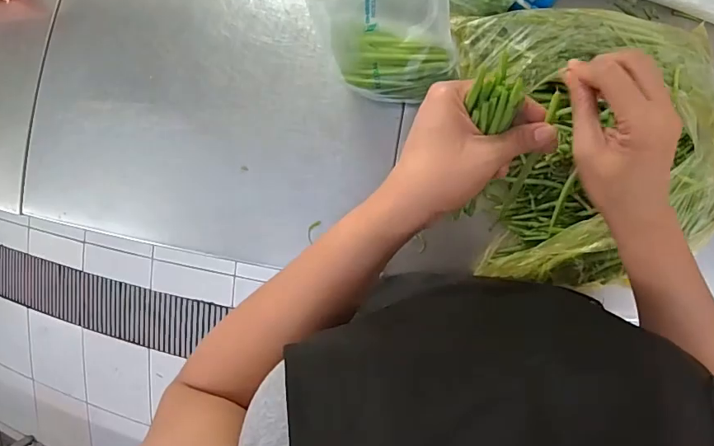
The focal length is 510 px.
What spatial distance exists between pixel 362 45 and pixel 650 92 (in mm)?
261

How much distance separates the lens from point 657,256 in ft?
1.03

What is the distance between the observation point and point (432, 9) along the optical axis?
1.427 feet

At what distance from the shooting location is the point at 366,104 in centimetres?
56.1

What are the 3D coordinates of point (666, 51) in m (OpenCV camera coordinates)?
(0.313, -0.180, 0.430)

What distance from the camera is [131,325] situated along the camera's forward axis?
166.1cm

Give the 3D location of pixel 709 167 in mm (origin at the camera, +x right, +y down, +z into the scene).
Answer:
(351, -56, 418)

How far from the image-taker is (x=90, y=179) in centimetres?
63.4

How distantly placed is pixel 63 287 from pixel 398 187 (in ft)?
6.01

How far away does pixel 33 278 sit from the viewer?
5.670 feet

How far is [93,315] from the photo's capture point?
5.573 ft

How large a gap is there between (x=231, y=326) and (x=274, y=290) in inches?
1.81

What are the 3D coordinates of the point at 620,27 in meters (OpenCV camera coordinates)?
(0.259, -0.200, 0.435)

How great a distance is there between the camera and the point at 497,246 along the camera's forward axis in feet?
1.79

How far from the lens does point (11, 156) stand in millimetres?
654
